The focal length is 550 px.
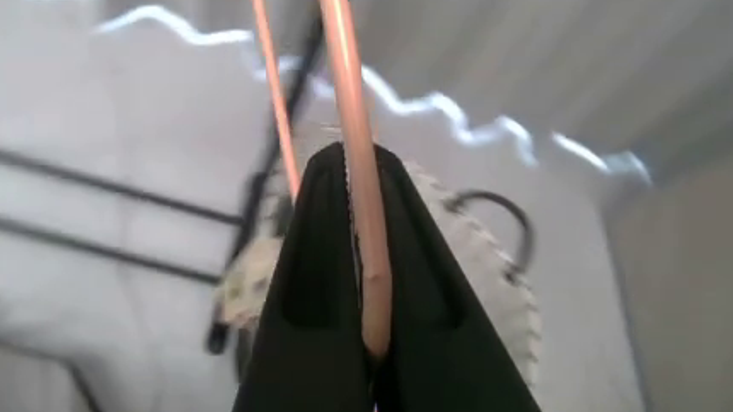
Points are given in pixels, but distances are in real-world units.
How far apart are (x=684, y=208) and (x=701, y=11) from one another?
0.479 meters

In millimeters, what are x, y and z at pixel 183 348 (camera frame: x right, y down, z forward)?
(-355, 275, 1042)

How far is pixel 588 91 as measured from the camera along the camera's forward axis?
4.631 feet

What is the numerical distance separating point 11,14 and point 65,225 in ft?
1.921

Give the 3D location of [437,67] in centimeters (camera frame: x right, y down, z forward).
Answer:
(17.8, -35.7, 141.7)

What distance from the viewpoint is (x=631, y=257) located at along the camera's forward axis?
150.5cm

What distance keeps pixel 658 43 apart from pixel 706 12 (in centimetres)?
10.5

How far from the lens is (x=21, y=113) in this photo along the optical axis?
1.122 m

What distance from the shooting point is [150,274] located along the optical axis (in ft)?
3.524

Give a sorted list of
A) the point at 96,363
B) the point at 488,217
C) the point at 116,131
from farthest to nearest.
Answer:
1. the point at 488,217
2. the point at 116,131
3. the point at 96,363

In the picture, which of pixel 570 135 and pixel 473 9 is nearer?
pixel 473 9

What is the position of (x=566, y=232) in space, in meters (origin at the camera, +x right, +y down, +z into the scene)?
(0.517, 0.066, 1.505)

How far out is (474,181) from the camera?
147.4cm

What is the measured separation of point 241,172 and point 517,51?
0.715 m

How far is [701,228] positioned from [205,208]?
113.7 centimetres

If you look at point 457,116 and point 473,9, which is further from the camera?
point 457,116

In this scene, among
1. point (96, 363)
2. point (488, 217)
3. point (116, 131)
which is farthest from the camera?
point (488, 217)

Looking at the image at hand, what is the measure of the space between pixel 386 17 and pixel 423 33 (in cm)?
10.1

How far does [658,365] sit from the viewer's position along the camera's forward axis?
4.453 feet

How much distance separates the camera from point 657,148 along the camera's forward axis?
160.5cm

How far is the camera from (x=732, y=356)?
1.223 metres

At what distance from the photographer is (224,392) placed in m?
1.032

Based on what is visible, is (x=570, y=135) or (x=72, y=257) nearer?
(x=72, y=257)
